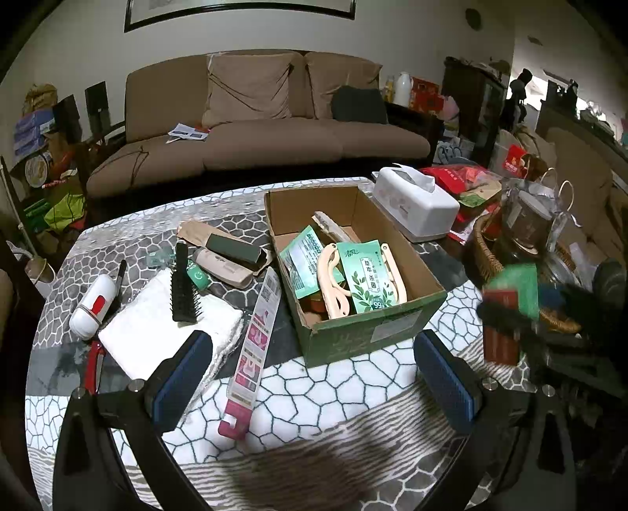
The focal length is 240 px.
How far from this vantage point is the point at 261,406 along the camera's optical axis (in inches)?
8.80

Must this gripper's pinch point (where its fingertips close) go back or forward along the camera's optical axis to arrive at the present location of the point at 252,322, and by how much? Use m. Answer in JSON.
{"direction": "forward", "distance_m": 0.134}

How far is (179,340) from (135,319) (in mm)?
81

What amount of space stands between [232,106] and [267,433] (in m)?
1.439

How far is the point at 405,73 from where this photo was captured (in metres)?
1.287

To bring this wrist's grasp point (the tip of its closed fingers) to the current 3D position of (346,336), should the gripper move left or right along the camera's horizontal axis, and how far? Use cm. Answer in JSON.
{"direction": "right", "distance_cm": 3.2}

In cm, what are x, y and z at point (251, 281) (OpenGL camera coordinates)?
(-9.1, -2.5, -34.5)

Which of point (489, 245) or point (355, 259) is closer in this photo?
point (355, 259)

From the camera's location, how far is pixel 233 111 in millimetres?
1112

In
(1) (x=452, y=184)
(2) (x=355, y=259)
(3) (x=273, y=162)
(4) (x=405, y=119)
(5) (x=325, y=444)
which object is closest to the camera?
(5) (x=325, y=444)

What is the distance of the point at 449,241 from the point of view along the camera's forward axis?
18.37 inches

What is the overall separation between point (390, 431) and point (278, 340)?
0.560 feet

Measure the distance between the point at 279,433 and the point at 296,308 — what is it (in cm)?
13.5

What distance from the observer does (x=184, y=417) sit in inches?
7.78

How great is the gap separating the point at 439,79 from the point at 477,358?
2577mm

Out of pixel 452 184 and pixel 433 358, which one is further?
pixel 452 184

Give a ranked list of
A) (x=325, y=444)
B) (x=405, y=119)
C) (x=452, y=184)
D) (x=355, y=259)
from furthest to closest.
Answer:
(x=405, y=119) → (x=452, y=184) → (x=355, y=259) → (x=325, y=444)

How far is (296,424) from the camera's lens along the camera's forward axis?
0.212 m

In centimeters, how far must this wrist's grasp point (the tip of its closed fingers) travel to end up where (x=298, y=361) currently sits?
15.8

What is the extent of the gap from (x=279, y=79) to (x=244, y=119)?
33.0 centimetres

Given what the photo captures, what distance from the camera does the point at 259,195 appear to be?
53.9 centimetres

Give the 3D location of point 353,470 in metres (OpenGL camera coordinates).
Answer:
(0.040, -0.206, -0.175)

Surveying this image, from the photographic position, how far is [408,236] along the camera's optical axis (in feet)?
1.456

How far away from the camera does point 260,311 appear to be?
0.282 meters

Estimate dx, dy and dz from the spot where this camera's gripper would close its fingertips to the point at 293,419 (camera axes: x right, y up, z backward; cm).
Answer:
(-2.1, -12.7, -8.5)

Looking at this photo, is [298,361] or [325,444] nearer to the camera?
[325,444]

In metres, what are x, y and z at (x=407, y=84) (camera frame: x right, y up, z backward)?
(0.692, 1.327, -1.337)
